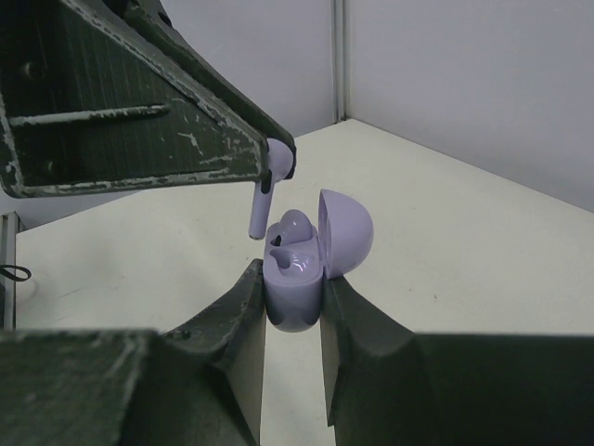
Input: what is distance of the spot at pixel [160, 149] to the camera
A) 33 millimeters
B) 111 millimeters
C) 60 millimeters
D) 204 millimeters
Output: B)
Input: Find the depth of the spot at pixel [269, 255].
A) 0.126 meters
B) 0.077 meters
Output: A)
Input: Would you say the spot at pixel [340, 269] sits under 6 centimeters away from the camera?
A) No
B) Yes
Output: A)
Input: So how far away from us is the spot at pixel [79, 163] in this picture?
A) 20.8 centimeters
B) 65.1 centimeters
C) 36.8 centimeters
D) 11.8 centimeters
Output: D)
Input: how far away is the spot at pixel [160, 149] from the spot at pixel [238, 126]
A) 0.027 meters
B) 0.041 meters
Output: A)
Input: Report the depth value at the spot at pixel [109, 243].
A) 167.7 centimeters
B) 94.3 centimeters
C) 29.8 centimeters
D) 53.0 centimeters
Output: D)
